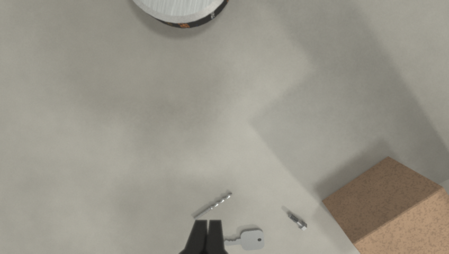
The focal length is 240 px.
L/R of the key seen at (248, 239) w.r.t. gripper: Right
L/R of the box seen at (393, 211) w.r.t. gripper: Right
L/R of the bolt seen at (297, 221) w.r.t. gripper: Right
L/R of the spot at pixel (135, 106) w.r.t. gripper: Left
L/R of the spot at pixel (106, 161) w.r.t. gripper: Left
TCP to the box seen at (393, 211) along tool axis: 6.8 cm
